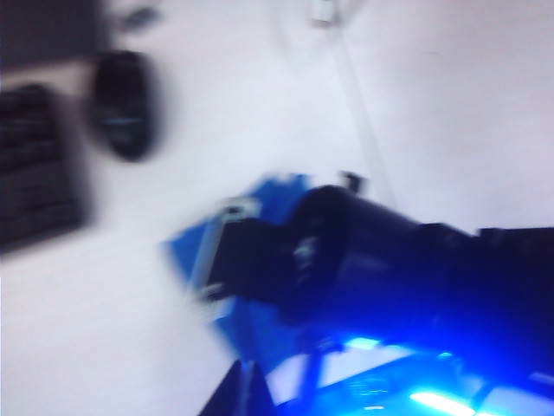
How far should the jaws open to grab the mouse at pixel (x=122, y=116)? In metres, please. Answer in JSON. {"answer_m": 0.056}
What's the distance between the black keyboard at pixel (x=39, y=201) and the mouse at pixel (x=122, y=116)? In metres, please. Answer in JSON. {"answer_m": 0.103}
